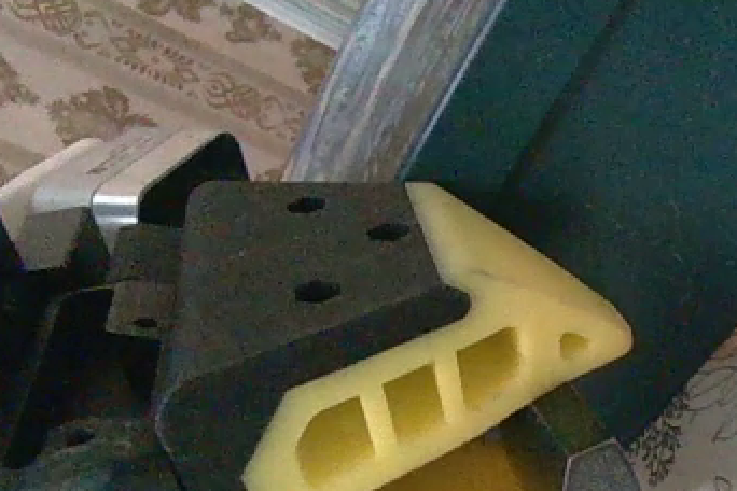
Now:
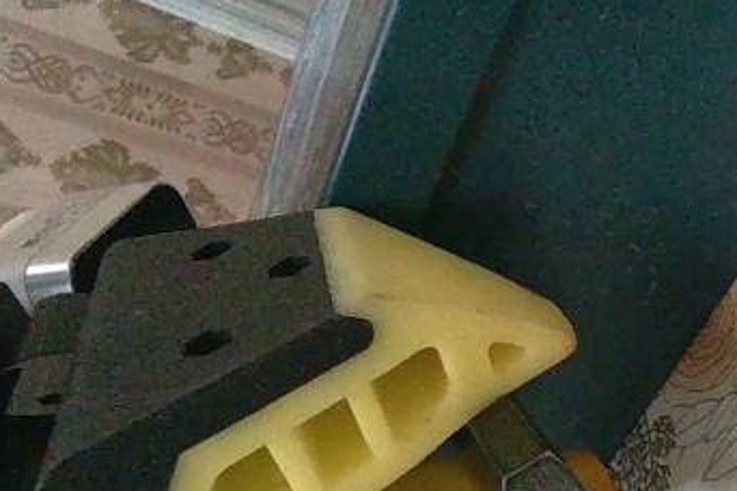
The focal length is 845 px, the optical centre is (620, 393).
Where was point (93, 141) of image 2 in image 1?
[94, 86]
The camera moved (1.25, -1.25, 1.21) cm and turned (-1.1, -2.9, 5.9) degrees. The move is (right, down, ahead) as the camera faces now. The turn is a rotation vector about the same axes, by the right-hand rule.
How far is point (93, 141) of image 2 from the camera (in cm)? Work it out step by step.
Match in image 1: (94, 86)
Lens distortion: too large to triangulate
Depth by eye ≈ 64.1 cm
